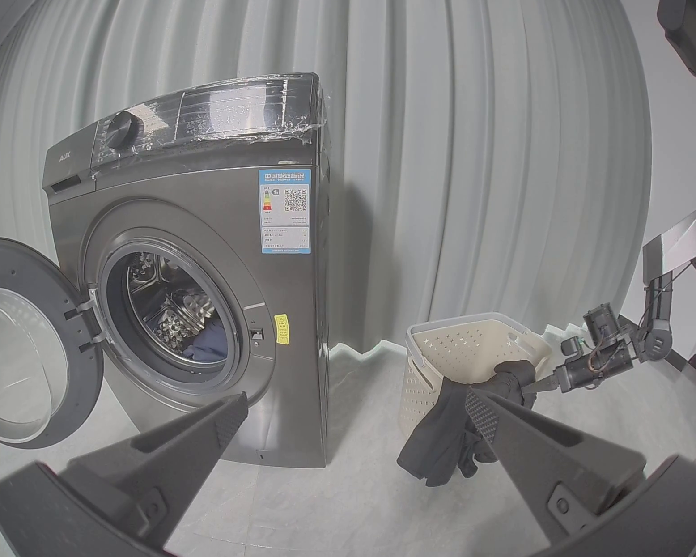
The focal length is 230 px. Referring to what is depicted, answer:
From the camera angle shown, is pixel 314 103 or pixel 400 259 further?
pixel 400 259

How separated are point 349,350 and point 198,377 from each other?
0.705 m

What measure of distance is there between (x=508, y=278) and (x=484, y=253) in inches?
8.75

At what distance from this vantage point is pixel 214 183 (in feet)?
0.877

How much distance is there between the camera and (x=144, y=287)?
56.4 centimetres

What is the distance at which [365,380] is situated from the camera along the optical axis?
0.870m

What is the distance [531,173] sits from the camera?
0.814m

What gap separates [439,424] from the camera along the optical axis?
1.290 feet

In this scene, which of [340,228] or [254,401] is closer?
[254,401]

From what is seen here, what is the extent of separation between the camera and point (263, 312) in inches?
13.47

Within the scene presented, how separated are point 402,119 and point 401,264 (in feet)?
1.877

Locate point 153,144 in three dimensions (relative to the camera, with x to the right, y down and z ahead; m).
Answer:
(-0.266, -0.182, 0.232)

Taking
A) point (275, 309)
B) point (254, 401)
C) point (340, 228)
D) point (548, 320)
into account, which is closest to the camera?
point (275, 309)

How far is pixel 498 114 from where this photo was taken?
28.34 inches

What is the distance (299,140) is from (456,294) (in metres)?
0.897

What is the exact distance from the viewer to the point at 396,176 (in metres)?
0.819

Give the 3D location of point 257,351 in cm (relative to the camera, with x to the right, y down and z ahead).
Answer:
(-15.3, 12.4, 37.1)
